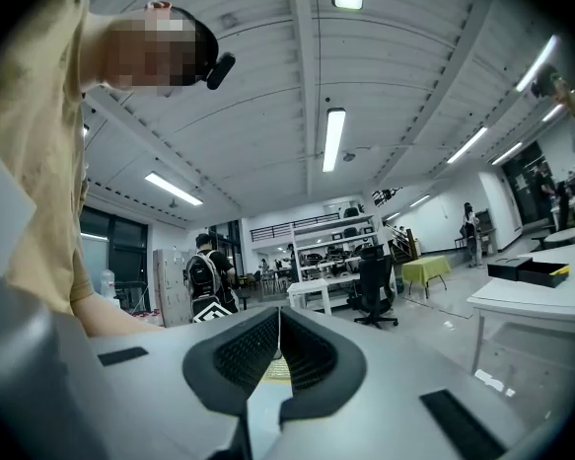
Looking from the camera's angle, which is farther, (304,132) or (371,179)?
(371,179)

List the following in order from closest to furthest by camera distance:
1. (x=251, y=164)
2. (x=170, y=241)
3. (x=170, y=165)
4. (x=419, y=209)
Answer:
(x=170, y=165)
(x=251, y=164)
(x=170, y=241)
(x=419, y=209)

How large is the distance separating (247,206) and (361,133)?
10.881 ft

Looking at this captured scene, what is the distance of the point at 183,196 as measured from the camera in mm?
2433

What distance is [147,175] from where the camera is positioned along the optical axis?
161.2cm

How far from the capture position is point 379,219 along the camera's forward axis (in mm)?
3307

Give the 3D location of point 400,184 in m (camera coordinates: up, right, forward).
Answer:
(1.338, 3.285, 3.685)

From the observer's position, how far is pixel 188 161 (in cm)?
210.3

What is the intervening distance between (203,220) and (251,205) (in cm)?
164.3

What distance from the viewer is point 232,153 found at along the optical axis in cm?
221.2

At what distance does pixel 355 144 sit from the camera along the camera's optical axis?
2422mm

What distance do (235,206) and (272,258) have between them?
91.93 inches

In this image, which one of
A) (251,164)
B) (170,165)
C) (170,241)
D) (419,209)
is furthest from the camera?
(419,209)

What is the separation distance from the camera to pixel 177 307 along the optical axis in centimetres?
285.0

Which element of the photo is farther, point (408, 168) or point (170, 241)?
point (170, 241)

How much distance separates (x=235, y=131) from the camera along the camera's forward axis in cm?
182.1

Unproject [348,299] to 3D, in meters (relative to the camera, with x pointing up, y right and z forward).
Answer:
(-1.002, 0.894, 1.970)

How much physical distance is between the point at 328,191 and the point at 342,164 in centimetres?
106.6

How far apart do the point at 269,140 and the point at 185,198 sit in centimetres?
190.4

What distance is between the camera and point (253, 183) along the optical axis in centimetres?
319.2

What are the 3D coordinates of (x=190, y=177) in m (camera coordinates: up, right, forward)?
(0.928, -1.663, 2.234)

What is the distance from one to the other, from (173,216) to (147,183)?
181.9cm

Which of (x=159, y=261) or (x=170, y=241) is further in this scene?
(x=170, y=241)
